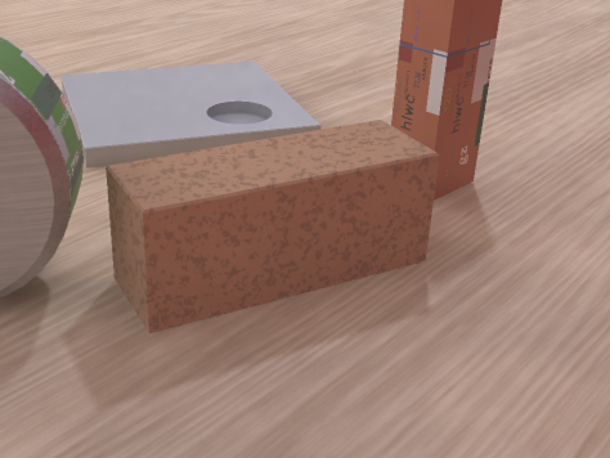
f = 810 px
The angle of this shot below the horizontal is 28°.
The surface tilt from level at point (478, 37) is 90°.
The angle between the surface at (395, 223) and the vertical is 0°.
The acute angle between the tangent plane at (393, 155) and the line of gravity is 88°.
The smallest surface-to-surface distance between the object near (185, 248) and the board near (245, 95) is 78 millimeters.
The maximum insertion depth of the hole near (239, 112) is 5 millimeters.
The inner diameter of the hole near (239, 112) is 32 millimeters.
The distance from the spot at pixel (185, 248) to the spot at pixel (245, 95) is 188 millimeters.
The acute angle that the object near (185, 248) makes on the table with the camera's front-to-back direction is 59°.
